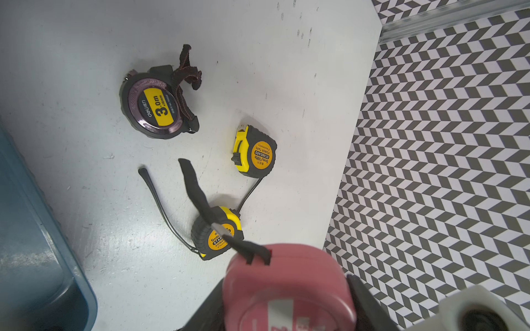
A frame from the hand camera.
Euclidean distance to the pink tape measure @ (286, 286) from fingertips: 3 centimeters
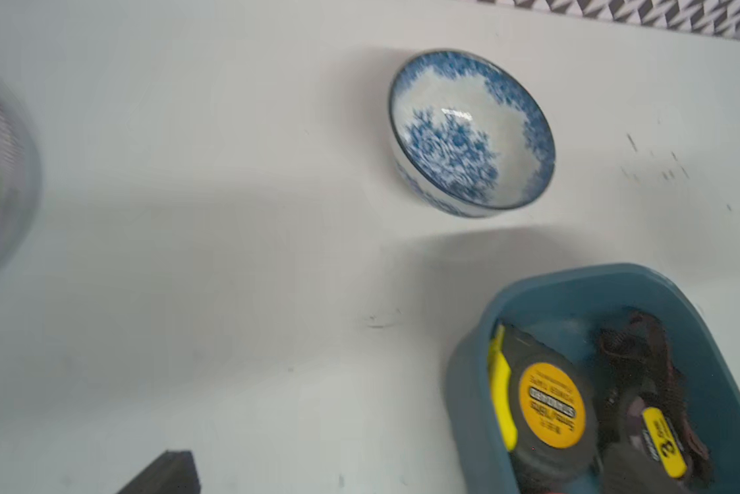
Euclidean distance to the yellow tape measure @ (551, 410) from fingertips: 20 centimeters
